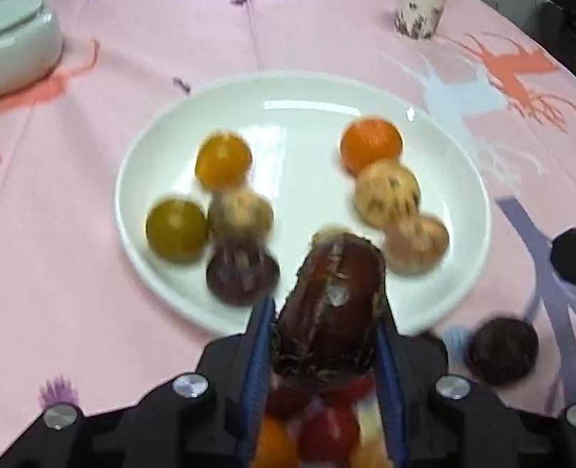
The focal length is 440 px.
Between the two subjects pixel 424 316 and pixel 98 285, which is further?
pixel 98 285

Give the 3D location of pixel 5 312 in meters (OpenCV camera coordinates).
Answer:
(-0.183, 0.054, 0.235)

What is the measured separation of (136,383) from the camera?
0.22 m

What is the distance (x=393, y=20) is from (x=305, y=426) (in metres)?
0.53

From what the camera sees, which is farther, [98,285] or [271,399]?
[98,285]

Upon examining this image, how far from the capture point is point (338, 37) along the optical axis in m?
0.48

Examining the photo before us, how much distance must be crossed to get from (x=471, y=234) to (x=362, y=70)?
0.819 feet

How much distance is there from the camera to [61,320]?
23.9cm

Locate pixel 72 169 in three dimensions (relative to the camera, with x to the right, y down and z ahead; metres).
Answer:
(-0.175, -0.048, 0.319)

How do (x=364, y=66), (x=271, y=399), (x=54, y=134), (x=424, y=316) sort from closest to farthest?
(x=271, y=399)
(x=424, y=316)
(x=54, y=134)
(x=364, y=66)

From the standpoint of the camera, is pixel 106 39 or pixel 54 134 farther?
pixel 106 39

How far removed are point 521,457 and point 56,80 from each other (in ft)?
1.63

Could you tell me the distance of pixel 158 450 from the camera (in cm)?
6.5

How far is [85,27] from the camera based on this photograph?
478 mm

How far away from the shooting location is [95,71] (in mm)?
416

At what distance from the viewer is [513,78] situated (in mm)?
445

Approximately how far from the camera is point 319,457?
0.620 feet

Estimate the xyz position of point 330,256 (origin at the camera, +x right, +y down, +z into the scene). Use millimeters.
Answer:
(10, 6, 105)

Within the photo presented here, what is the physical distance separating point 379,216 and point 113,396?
0.647 ft

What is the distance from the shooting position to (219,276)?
23.8 cm

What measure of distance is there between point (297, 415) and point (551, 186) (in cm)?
30.1

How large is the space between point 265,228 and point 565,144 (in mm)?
330

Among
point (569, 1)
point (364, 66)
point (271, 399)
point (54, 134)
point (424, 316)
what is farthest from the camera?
point (569, 1)
